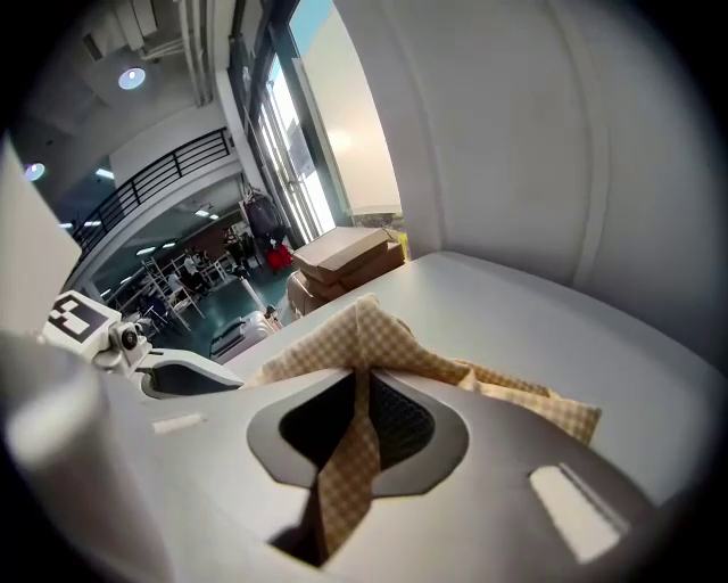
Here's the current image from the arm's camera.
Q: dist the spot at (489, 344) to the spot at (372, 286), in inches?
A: That's roughly 8.5 inches.
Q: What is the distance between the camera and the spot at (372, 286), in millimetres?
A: Looks like 323 millimetres.
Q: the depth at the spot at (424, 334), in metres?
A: Maybe 0.197 metres.
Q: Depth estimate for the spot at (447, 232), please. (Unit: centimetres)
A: 33.7 centimetres from the camera.
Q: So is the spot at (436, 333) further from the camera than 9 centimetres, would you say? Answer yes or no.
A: Yes
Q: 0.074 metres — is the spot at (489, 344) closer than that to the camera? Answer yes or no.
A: No
